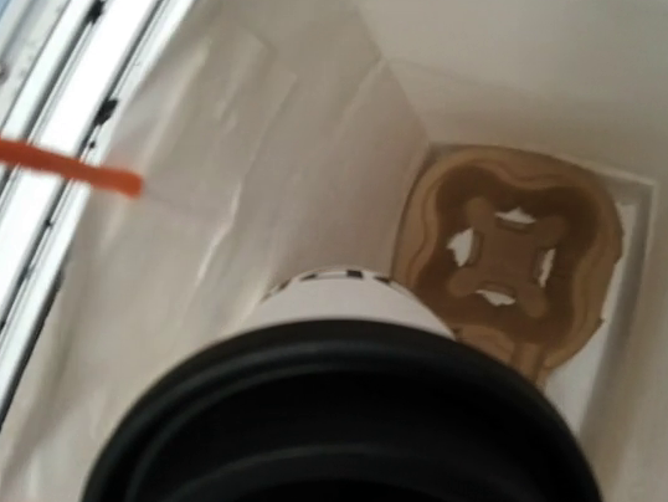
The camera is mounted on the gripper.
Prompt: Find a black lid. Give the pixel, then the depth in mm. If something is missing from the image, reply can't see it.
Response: column 342, row 390, 85 millimeters

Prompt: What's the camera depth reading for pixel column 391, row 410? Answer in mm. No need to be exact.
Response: 83

